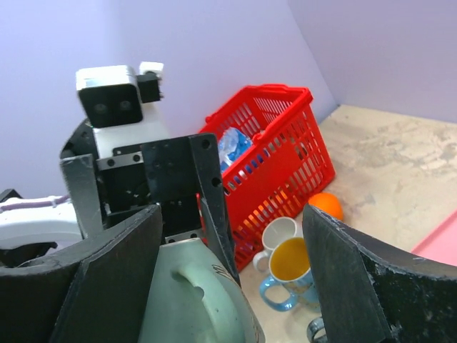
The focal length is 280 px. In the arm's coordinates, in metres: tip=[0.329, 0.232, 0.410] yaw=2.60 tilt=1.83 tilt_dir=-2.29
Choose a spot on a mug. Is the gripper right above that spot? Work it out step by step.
Mug: pixel (289, 260)
Going straight down, the gripper lands: below the image
Error right in the image ≈ -0.083 m
Error up in the image ≈ 0.222 m
Image right, in the arm's axes = (cos(yaw), sin(yaw)) = (cos(2.60), sin(2.60)) = (-0.857, 0.516)
Image up, in the arm's axes = (-sin(yaw), cos(yaw)) = (-0.516, -0.857)
Move = error right × image right + error up × image up = -0.083 × (-0.857, 0.516) + 0.222 × (-0.516, -0.857) = (-0.043, -0.233) m
New position = tip + move = (0.329, 0.232) + (-0.043, -0.233) = (0.286, -0.001) m
Length of the move = √((-0.043)² + (-0.233)²) = 0.237 m
Lined up (within 0.02 m)? 0.237 ≥ 0.02, so no
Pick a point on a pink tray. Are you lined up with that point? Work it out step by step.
Pink tray: pixel (438, 246)
Going straight down, the gripper lands: below the image
Error right in the image ≈ 0.138 m
Error up in the image ≈ 0.197 m
Image right, in the arm's axes = (cos(yaw), sin(yaw)) = (cos(2.60), sin(2.60)) = (-0.857, 0.516)
Image up, in the arm's axes = (-sin(yaw), cos(yaw)) = (-0.516, -0.857)
Move = error right × image right + error up × image up = 0.138 × (-0.857, 0.516) + 0.197 × (-0.516, -0.857) = (-0.220, -0.098) m
New position = tip + move = (0.329, 0.232) + (-0.220, -0.098) = (0.109, 0.134) m
Length of the move = √((-0.220)² + (-0.098)²) = 0.241 m
Lined up (within 0.02 m)? 0.241 ≥ 0.02, so no
